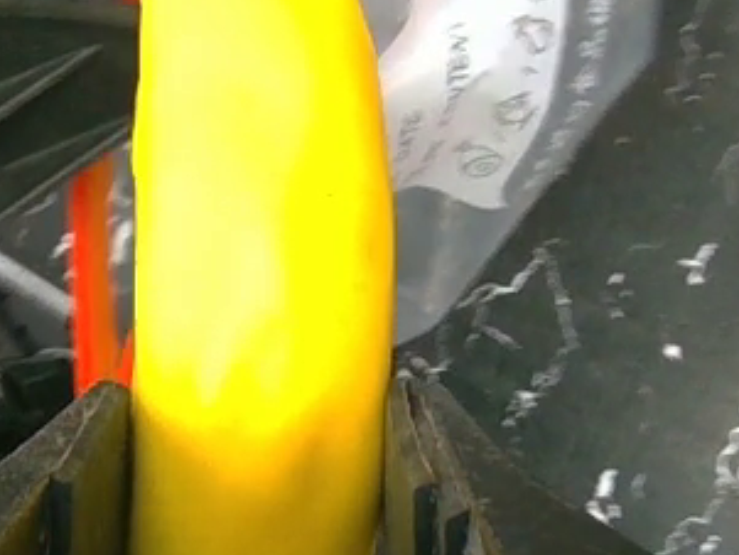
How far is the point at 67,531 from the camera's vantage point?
95 mm

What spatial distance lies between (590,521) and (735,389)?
32.3cm

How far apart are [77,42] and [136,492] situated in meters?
0.123

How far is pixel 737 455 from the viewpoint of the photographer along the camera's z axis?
39.6cm

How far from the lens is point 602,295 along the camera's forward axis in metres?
0.416

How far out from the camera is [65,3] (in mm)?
214

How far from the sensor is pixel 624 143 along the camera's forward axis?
1.341 feet

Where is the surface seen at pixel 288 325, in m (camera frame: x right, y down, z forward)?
(-0.010, 0.006, 0.132)

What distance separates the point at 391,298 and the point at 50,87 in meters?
0.122

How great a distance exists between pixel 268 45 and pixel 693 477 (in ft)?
1.023

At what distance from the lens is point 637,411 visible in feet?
1.353

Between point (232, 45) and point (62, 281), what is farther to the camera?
point (62, 281)

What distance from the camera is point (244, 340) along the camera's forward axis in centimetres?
13.1

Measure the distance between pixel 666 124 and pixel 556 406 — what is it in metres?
0.117

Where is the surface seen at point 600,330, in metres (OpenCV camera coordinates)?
(0.089, 0.020, 0.417)

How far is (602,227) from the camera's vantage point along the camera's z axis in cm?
41.4

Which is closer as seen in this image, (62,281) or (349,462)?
(349,462)

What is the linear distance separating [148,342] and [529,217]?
1.011 ft

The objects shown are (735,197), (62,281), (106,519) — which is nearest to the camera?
(106,519)

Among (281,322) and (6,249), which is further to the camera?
(6,249)

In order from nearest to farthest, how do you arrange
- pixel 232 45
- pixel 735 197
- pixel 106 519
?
1. pixel 106 519
2. pixel 232 45
3. pixel 735 197

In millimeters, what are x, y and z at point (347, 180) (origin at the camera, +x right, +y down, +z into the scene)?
(-3, -13, 140)

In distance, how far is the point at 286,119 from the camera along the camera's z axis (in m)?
0.140
